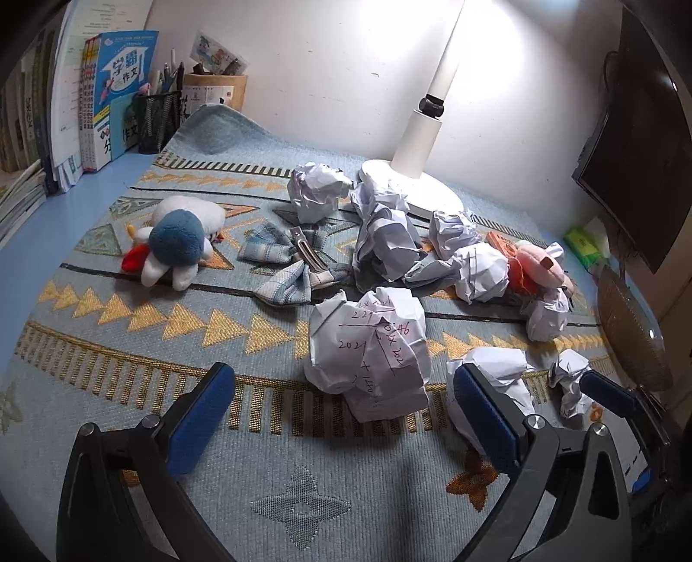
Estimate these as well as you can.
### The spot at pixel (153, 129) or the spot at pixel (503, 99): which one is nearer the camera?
Of the spot at pixel (153, 129) and the spot at pixel (503, 99), nearest the camera position is the spot at pixel (153, 129).

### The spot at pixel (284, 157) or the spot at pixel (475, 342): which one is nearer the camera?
Of the spot at pixel (284, 157) and the spot at pixel (475, 342), nearest the camera position is the spot at pixel (475, 342).

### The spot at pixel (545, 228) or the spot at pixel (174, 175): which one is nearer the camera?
Of the spot at pixel (545, 228) and the spot at pixel (174, 175), nearest the camera position is the spot at pixel (174, 175).

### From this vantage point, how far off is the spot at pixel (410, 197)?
Relative to the camera, the spot at pixel (410, 197) sits at a depth of 29.9 centimetres.

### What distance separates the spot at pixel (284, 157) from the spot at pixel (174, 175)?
Going straight from the spot at pixel (284, 157) to the spot at pixel (174, 175) covers 15.5 centimetres.

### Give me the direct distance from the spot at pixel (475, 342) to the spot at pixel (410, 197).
In the real scene, the spot at pixel (475, 342) and the spot at pixel (410, 197) are separated by 19.0 centimetres, point to point.

